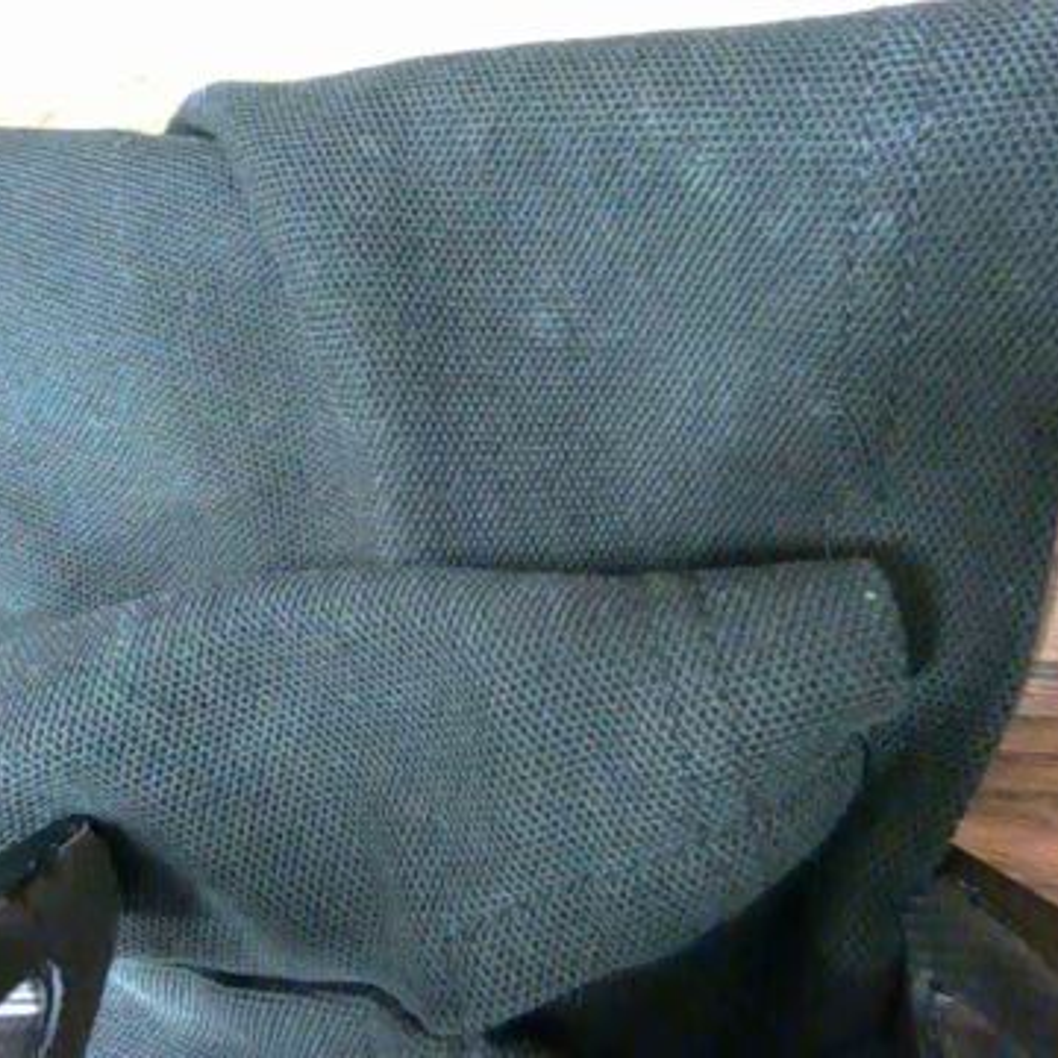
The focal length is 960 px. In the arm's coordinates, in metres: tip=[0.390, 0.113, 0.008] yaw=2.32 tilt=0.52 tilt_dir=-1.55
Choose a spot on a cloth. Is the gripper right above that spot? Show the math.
Cloth: at (360, 483)
Where the gripper would land: (483, 875)
Gap right in the picture ~ -0.016 m
Gap up in the picture ~ 0.038 m
Picture right, in the arm's axes = (cos(yaw), sin(yaw)) = (cos(2.32), sin(2.32)) = (-0.681, 0.732)
Picture up, in the arm's axes = (-sin(yaw), cos(yaw)) = (-0.732, -0.681)
Move = gap right * picture right + gap up * picture up = -0.016 * (-0.681, 0.732) + 0.038 * (-0.732, -0.681) = (-0.017, -0.038) m
Goal = tip + move = (0.390, 0.113) + (-0.017, -0.038) = (0.373, 0.075) m
Length of the move = sqrt((-0.017)**2 + (-0.038)**2) = 0.042 m
Lined up (within 0.02 m)? 0.042 >= 0.02, so no
